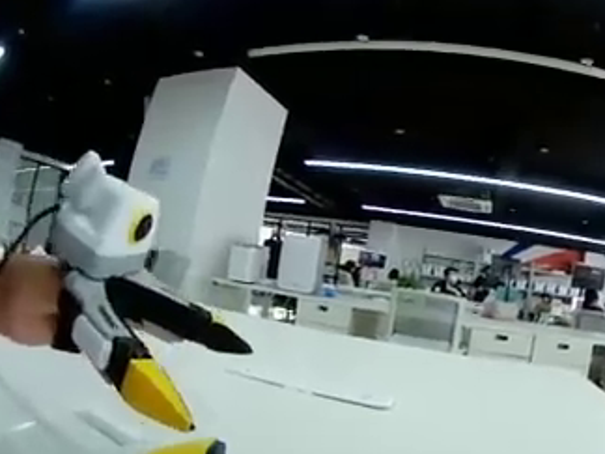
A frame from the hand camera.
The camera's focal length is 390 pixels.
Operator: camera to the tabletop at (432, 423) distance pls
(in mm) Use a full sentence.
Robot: The tabletop at (432, 423) appears at a camera distance of 466 mm.
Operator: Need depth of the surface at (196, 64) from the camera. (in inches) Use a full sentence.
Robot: In camera coordinates, the surface at (196, 64) has a depth of 145.7 in.
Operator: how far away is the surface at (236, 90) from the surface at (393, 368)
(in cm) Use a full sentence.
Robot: The vector from the surface at (393, 368) to the surface at (236, 90) has a length of 323.6 cm.
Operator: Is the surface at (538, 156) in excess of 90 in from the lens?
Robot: Yes
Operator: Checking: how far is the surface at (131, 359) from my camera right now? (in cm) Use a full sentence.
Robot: The range from the camera to the surface at (131, 359) is 21.1 cm.
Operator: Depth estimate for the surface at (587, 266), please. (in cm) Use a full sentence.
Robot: The distance between the lens and the surface at (587, 266) is 394.2 cm.
